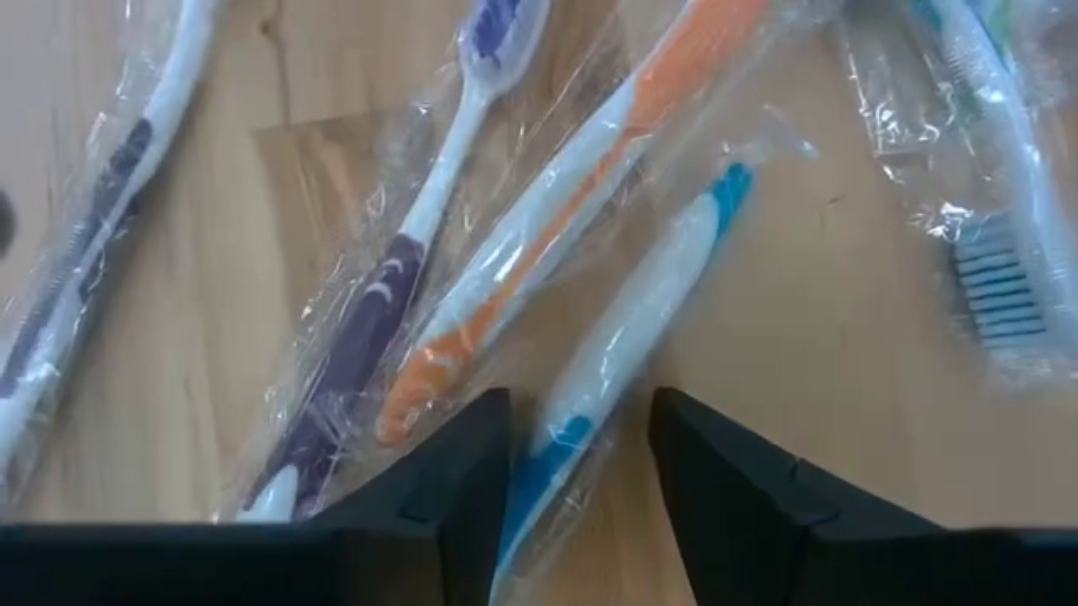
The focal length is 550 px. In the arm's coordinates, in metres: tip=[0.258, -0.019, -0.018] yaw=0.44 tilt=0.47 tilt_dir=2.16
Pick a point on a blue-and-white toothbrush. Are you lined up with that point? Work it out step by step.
Blue-and-white toothbrush: pixel (632, 362)
Spot straight below the gripper: (592, 403)
Gap right in the picture ≈ 0.007 m
Gap up in the picture ≈ 0.009 m
Picture right, in the arm's axes = (cos(yaw), sin(yaw)) = (cos(0.44), sin(0.44)) = (0.905, 0.426)
Picture up, in the arm's axes = (-sin(yaw), cos(yaw)) = (-0.426, 0.905)
Move = gap right · picture right + gap up · picture up = 0.007 · (0.905, 0.426) + 0.009 · (-0.426, 0.905) = (0.003, 0.011) m
Target = tip + move = (0.258, -0.019) + (0.003, 0.011) = (0.261, -0.008) m
Distance to move = √(0.003² + 0.011²) = 0.011 m
Lined up (within 0.02 m)? 0.011 < 0.02, so yes
